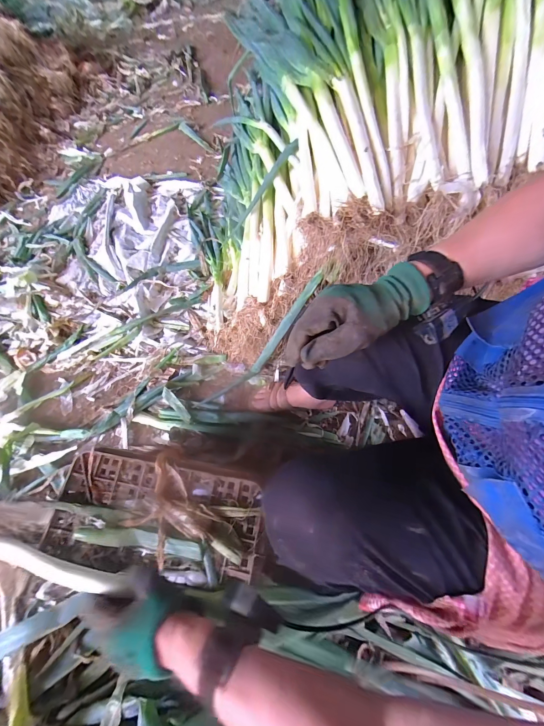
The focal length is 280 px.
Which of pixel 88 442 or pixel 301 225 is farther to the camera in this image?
pixel 88 442

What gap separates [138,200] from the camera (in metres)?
1.268

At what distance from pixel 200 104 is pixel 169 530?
2.146 meters

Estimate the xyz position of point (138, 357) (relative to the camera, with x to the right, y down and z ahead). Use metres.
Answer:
(-0.442, -0.018, 0.934)

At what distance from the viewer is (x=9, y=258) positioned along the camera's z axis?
1147 mm

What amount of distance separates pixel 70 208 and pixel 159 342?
0.928m

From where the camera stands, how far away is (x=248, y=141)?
0.827 m

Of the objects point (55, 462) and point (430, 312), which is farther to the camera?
point (55, 462)

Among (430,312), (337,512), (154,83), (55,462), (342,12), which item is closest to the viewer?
(337,512)

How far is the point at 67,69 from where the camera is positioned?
1.741 meters

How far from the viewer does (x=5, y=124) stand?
4.775ft

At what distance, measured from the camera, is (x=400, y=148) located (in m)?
0.564

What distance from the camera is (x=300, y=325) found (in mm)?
318

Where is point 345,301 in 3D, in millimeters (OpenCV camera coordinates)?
(77, -65, 300)

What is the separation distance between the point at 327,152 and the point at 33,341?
1.075 meters

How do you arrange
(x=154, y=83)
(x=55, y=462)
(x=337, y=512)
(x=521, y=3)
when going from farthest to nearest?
(x=154, y=83) → (x=55, y=462) → (x=521, y=3) → (x=337, y=512)

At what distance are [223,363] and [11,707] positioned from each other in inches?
28.52

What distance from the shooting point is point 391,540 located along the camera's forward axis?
0.934 ft

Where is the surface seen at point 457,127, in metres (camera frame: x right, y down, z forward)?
(0.360, -0.458, 0.555)

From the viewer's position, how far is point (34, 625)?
1.411 feet

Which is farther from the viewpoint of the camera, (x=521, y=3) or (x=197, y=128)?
(x=197, y=128)

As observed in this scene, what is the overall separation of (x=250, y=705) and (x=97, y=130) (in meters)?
2.329

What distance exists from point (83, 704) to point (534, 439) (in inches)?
25.80
